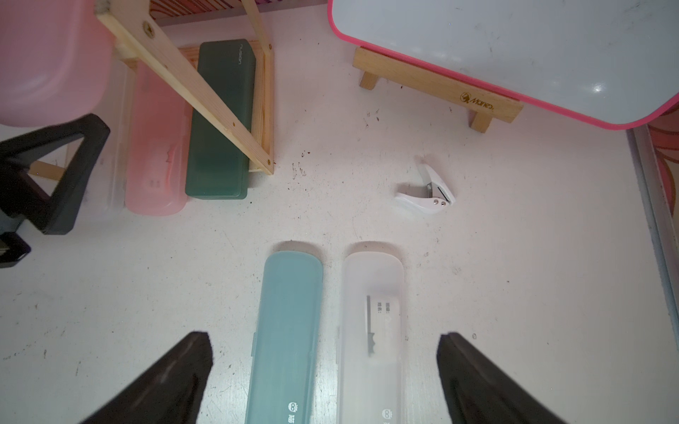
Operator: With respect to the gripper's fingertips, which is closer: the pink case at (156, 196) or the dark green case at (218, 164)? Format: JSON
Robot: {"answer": "dark green case"}
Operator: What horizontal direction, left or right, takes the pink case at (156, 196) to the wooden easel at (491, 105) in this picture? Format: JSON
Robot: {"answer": "right"}
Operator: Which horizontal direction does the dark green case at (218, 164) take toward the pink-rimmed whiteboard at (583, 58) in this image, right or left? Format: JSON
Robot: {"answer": "right"}
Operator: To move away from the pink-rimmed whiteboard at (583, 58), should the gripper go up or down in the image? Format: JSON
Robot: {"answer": "down"}
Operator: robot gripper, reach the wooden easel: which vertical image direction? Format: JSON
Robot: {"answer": "up"}
